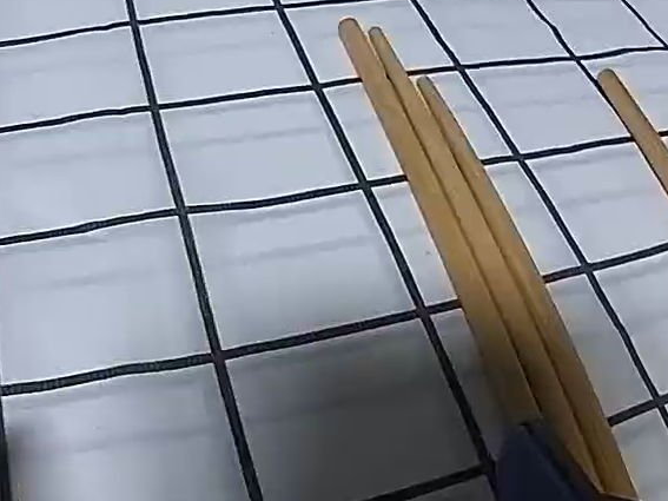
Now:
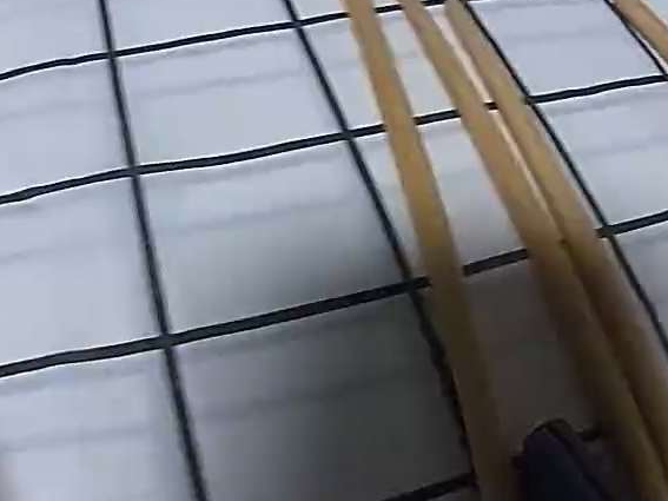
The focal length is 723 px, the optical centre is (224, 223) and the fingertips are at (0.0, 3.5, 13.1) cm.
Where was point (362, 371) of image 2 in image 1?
[385, 382]
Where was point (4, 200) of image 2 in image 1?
[65, 232]
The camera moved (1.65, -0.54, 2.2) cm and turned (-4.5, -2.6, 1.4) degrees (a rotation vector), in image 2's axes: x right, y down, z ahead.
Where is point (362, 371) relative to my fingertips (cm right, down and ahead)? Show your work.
In image 1: (385, 382)
Lens distortion: small
With the camera's turn undone = (385, 382) rotated by (4.5, 2.6, -1.4) degrees = (420, 320)
Shift in x = 420 - 362 = 58 px
Pixels from centre = 420 - 224 = 196 px
Depth = (focal length · move right - pixels from centre · move ahead) / shift = (723 · 1.65 - 196 · 2.2) / 58 = (1192.95 - 431.2) / 58 = 761.75 / 58 = 13.1 cm
Right of the camera = (x - centre x) · depth / focal length = (362 - 224) · 13.1 / 723 = 2.5 cm
Down from the camera = (y - centre y) · depth / focal length = (371 - 223) · 13.1 / 723 = 2.7 cm
From the fingertips = (right, down, depth) - fingertips = (2.5, 2.7, 13.1) - (0.0, 3.5, 13.1) = (2.5, -0.8, 0.0) cm
Between the fingers? maybe
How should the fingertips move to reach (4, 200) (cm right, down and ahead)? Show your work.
In image 1: (65, 232)
Lens distortion: small
With the camera's turn undone = (65, 232) rotated by (4.5, 2.6, -1.4) degrees = (98, 179)
Shift in x = 98 - 4 = 94 px
Pixels from centre = 98 - 224 = -126 px
Depth = (focal length · move right - pixels from centre · move ahead) / shift = (723 · 1.65 - (-126) · 2.2) / 94 = (1192.95 - (-277.2)) / 94 = 1470.15 / 94 = 15.6 cm
Right of the camera ≈ -4.9 cm
Down from the camera ≈ -0.5 cm
From the fingertips = (right, down, depth) - fingertips = (-4.9, -0.5, 15.6) - (0.0, 3.5, 13.1) = (-4.9, -4.0, 2.5) cm
Between the fingers? no
